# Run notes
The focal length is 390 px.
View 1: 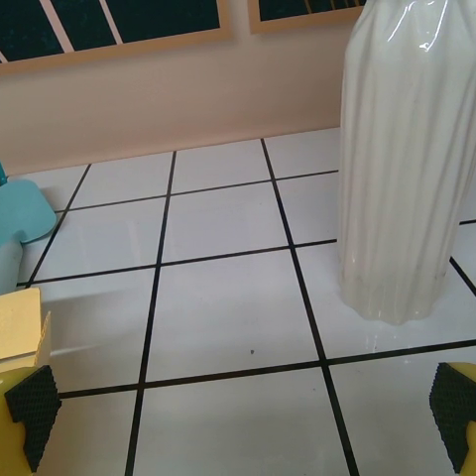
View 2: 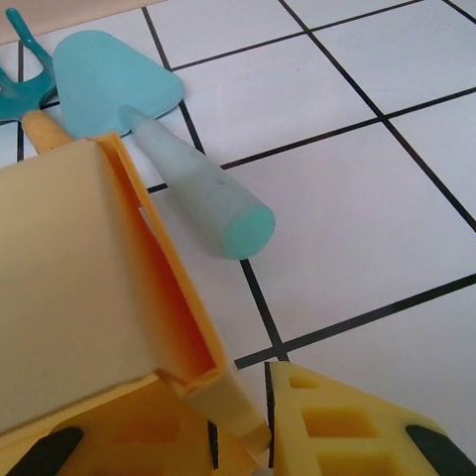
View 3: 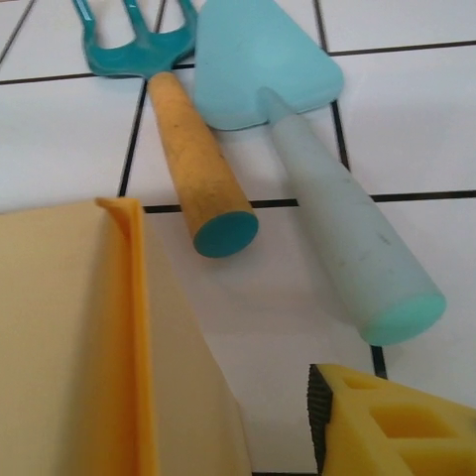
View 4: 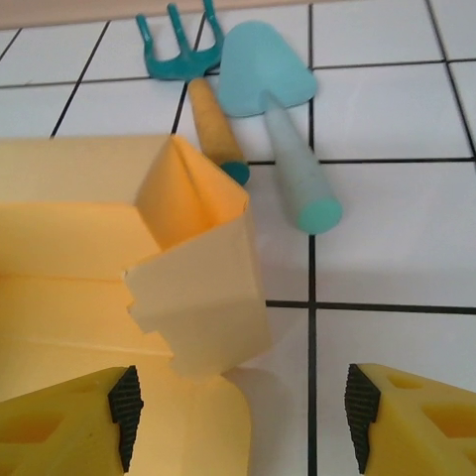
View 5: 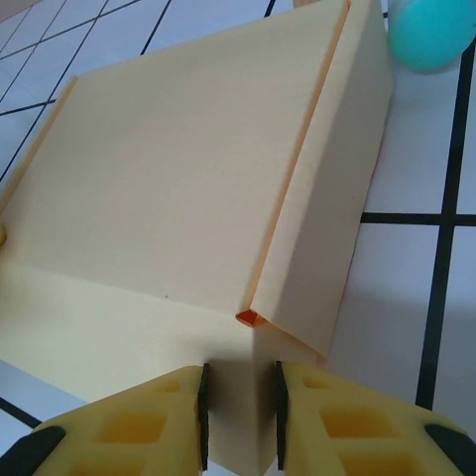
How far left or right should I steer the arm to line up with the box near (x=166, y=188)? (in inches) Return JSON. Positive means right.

{"right_in": -0.9}

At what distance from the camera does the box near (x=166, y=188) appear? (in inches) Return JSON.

{"estimate_in": 4.6}

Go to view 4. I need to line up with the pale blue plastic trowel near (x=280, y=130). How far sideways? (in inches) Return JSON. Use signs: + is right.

{"right_in": 1.0}

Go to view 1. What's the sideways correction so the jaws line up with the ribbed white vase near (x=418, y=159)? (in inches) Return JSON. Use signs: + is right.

{"right_in": 2.9}

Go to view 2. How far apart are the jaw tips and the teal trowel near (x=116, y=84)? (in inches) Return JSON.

{"estimate_in": 8.2}

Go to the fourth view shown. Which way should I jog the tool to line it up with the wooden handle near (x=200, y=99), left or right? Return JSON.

{"estimate": "left"}

